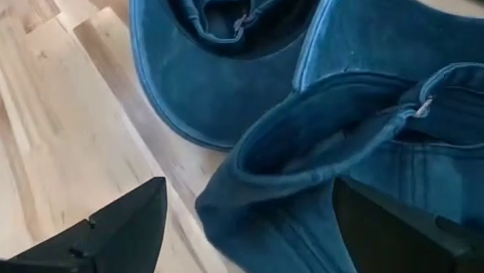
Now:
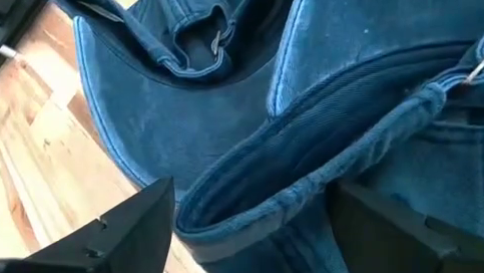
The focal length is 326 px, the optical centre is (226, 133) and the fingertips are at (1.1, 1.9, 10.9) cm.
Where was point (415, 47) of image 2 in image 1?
[377, 74]
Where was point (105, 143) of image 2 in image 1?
[136, 63]
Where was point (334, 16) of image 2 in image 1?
[336, 34]
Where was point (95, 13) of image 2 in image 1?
out of view
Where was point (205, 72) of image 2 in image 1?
[224, 42]
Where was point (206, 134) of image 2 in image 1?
[210, 88]
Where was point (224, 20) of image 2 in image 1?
[249, 8]
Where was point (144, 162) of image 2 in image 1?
[161, 88]
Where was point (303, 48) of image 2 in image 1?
[319, 49]
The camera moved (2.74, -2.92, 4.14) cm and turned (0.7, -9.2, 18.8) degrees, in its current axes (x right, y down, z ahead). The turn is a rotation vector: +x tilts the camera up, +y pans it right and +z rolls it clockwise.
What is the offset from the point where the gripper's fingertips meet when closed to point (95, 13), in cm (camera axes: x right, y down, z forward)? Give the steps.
Same point in image 1: out of view, so can't triangulate
Depth by eye ~ 19.3 cm
Right of the camera = (x - centre x) * depth / focal length = (95 - 226) * 19.3 / 326 = -7.8 cm
Down from the camera = (y - centre y) * depth / focal length = (13 - 133) * 19.3 / 326 = -7.1 cm
Offset = (right, down, depth) - fingertips = (-7.8, -7.1, 19.3) - (1.1, 1.9, 10.9) = (-8.9, -9.0, 8.4) cm
Would the fingertips close on that exact spot? no
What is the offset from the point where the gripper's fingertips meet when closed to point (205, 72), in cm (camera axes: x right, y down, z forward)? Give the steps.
Same point in image 1: (224, 42)
Lens distortion: small
Without the rotation = (224, 42) rotated by (-0.7, 9.2, -18.8) degrees = (247, 43)
Parallax in x = 247 - 205 = 42 px
Pixels from centre = 247 - 226 = 21 px
Depth = (focal length * move right - pixels from centre * move ahead) / parallax = (326 * 2.74 - 21 * 4.14) / 42 = (893.24 - 86.94) / 42 = 806.3 / 42 = 19.2 cm
Right of the camera = (x - centre x) * depth / focal length = (205 - 226) * 19.2 / 326 = -1.2 cm
Down from the camera = (y - centre y) * depth / focal length = (72 - 133) * 19.2 / 326 = -3.6 cm
Offset = (right, down, depth) - fingertips = (-1.2, -3.6, 19.2) - (1.1, 1.9, 10.9) = (-2.3, -5.5, 8.3) cm
Would the fingertips close on that exact spot? no
